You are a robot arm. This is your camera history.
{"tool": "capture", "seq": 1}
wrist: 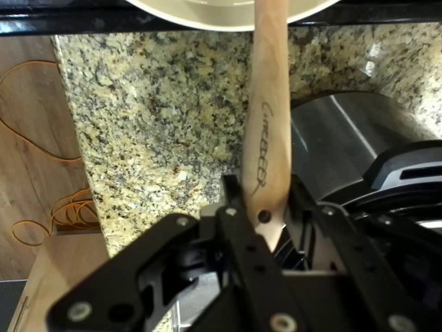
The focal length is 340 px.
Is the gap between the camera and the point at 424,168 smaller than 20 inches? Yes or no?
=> Yes.
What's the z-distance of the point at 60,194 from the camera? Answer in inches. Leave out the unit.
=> 62.3
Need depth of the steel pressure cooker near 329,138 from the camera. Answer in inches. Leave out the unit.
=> 12.8
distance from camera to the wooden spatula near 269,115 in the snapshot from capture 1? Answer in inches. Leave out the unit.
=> 6.2
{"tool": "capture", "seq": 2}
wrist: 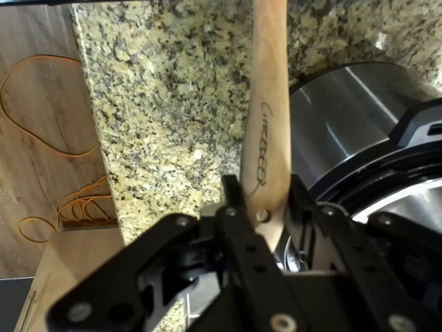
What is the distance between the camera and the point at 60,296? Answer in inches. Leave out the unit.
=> 52.3
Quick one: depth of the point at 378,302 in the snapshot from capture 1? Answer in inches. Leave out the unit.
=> 3.0
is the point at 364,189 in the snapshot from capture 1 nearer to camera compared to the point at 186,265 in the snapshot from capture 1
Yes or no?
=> No.
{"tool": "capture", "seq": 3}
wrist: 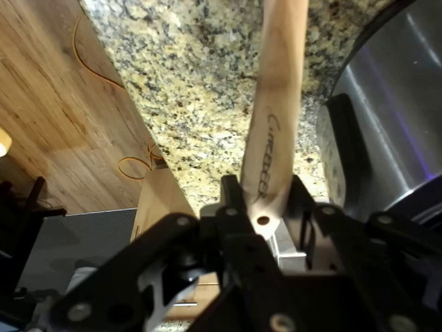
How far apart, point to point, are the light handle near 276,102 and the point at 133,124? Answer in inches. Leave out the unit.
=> 61.1
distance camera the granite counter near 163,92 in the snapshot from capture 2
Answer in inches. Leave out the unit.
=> 16.4
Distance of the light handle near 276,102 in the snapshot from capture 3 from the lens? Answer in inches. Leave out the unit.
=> 5.8
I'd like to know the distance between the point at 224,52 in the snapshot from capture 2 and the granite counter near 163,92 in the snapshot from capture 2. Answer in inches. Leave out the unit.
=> 3.5
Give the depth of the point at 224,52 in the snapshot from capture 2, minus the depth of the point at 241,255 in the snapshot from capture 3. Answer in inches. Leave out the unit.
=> 11.8
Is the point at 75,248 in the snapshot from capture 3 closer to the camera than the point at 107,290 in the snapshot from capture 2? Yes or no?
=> No.
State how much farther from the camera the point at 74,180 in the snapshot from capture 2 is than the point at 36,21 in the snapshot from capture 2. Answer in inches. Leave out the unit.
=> 16.3
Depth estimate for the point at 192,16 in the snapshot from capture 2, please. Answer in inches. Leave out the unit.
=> 14.5
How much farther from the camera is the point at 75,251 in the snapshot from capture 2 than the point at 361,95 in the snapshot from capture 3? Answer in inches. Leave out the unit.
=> 49.9
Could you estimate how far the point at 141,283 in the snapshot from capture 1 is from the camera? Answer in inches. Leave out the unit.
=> 3.6
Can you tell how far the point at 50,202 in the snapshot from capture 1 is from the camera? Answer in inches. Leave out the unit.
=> 63.3
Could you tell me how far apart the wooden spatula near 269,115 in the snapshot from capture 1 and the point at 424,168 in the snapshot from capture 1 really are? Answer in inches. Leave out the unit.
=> 6.3
